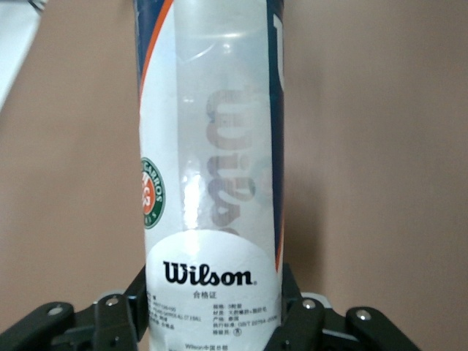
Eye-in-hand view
In this image, the depth of the can at x=210, y=54 is roughly 10 cm.
To face the can at x=210, y=54 head-on, the arm should shift in its camera frame up.
